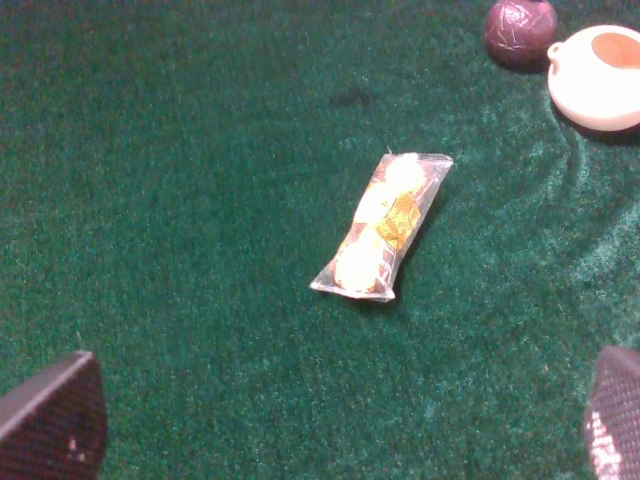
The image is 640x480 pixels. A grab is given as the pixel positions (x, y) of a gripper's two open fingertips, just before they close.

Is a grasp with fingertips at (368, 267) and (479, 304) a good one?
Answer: No

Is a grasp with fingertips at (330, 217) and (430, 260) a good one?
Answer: Yes

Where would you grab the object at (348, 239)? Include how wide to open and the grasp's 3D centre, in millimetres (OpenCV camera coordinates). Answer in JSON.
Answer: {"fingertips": [[343, 211], [427, 247]], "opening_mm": 65, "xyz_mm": [51, 2, 424]}

